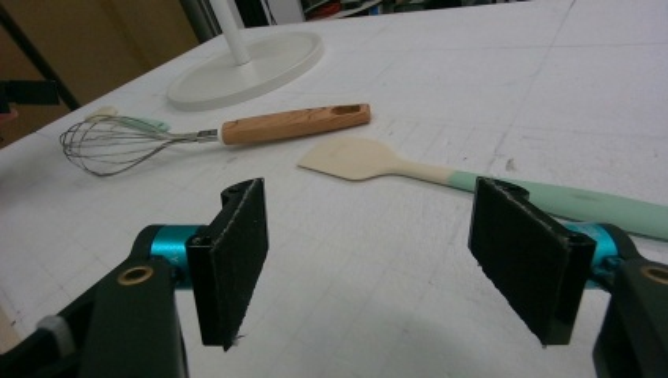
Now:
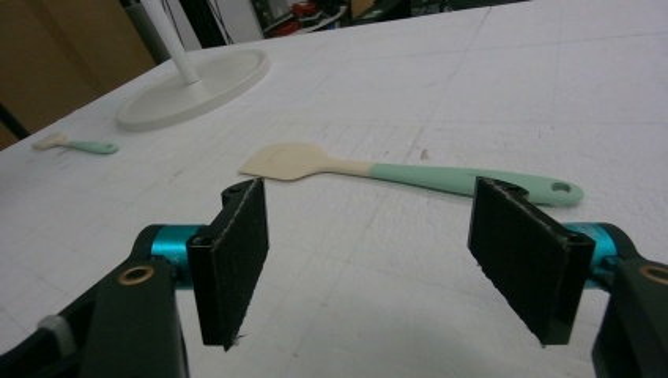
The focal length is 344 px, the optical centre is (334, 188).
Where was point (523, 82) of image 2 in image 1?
[627, 88]
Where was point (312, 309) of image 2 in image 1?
[391, 334]
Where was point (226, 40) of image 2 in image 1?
[268, 20]
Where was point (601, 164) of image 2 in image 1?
out of view
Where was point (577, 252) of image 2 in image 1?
on the gripper
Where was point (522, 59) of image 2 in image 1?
[622, 60]
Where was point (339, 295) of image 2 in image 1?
[421, 321]
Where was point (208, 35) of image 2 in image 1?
[252, 13]
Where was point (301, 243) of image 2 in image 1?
[373, 254]
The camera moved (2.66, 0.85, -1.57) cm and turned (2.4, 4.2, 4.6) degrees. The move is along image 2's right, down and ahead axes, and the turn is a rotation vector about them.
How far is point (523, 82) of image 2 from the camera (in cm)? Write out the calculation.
Match in image 1: (627, 88)
Lens distortion: small
Corrected for the turn = (627, 88) rotated by (-2.4, -4.2, -4.6) degrees = (575, 88)
Disparity in x = 575 - 523 = 52 px
Pixels from centre = 575 - 334 = 241 px
Depth = (focal length * move right - pixels from centre * move ahead) / disparity = (344 * 2.66 - 241 * (-1.57)) / 52 = (915.04 - (-378.37)) / 52 = 1293.41 / 52 = 24.9 cm
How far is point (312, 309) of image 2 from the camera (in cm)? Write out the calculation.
Match in image 1: (391, 334)
Lens distortion: small
Corrected for the turn = (391, 334) rotated by (-2.4, -4.2, -4.6) degrees = (378, 346)
Disparity in x = 378 - 312 = 66 px
Pixels from centre = 378 - 334 = 44 px
Depth = (focal length * move right - pixels from centre * move ahead) / disparity = (344 * 2.66 - 44 * (-1.57)) / 66 = (915.04 - (-69.08)) / 66 = 984.12 / 66 = 14.9 cm
